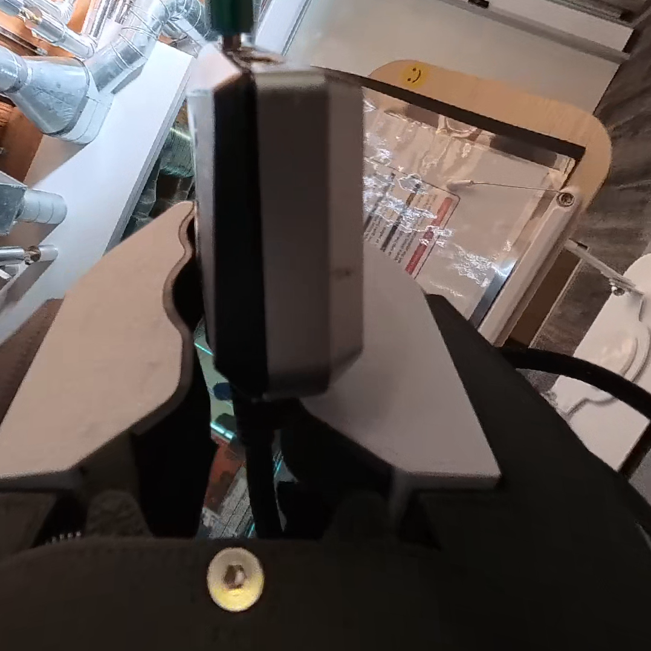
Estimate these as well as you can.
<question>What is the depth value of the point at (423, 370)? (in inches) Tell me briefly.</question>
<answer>The depth is 3.3 in.</answer>
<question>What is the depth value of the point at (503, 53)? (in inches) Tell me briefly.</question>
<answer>The depth is 145.5 in.</answer>
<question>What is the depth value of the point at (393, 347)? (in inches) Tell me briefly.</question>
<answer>The depth is 3.5 in.</answer>
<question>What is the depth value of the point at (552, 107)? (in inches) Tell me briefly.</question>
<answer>The depth is 16.4 in.</answer>
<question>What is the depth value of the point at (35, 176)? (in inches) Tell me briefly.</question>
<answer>The depth is 111.2 in.</answer>
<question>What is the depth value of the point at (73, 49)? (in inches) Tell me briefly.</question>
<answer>The depth is 86.2 in.</answer>
